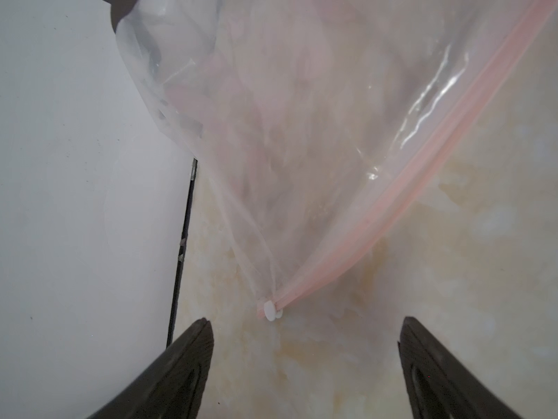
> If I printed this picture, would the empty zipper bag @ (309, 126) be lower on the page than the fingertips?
No.
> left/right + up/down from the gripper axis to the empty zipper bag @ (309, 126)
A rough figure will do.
0 in right, 2 in up.
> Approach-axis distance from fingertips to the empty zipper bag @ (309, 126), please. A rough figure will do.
About 4 in.
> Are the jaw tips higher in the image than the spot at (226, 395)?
Yes.
